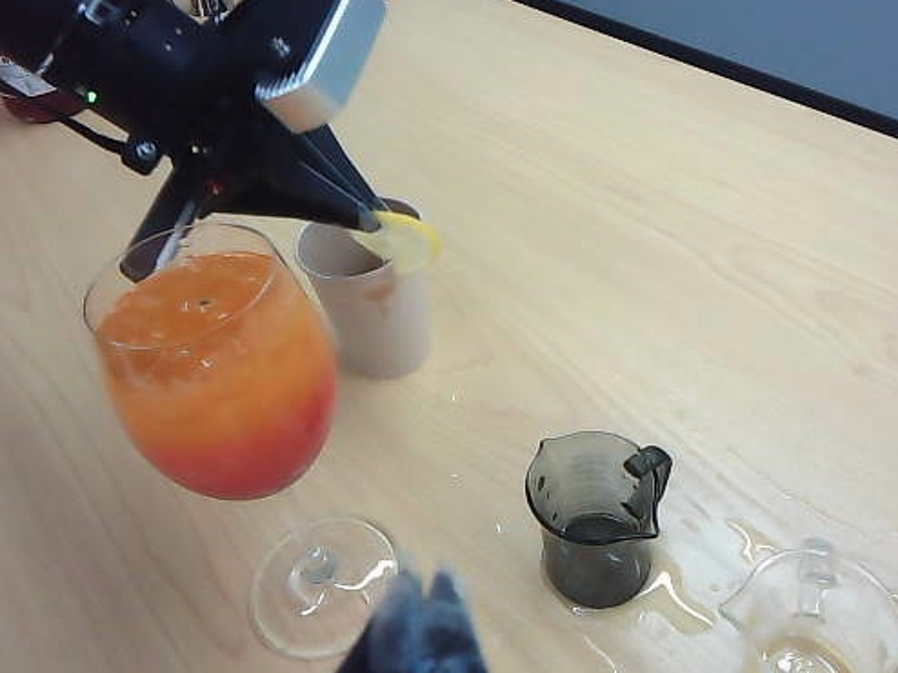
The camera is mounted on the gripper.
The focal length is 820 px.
Say whether the beige paper cup is less than 20 centimetres from the pincer tips.
no
Straight-line distance, gripper fingertips to the lemon slice? Reply in plain English.
The lemon slice lies roughly 34.3 centimetres from the fingertips.
